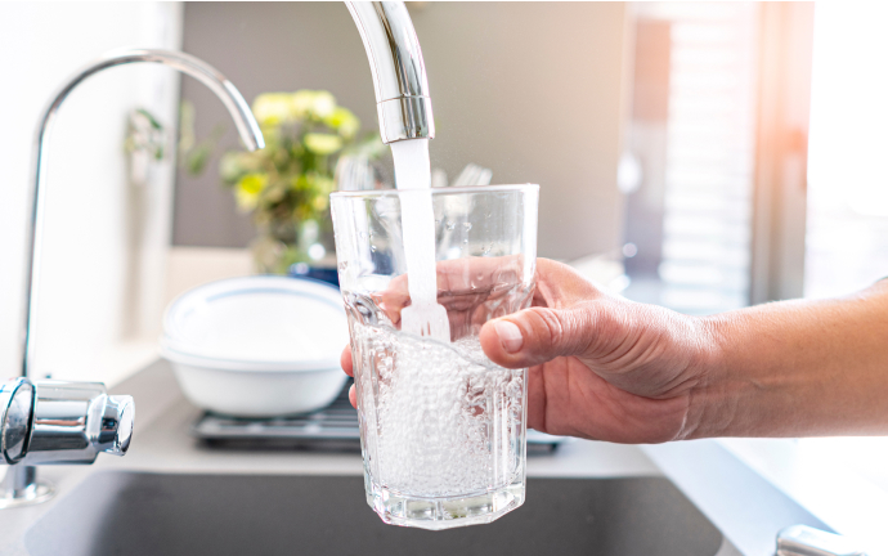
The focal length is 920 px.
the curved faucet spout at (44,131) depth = 582 mm.
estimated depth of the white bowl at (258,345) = 838 mm.
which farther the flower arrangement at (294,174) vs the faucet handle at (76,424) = The flower arrangement.
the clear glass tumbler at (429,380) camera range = 388 mm.
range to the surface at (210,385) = 687 mm.
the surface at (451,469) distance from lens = 394 mm.
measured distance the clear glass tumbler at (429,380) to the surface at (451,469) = 40 mm.
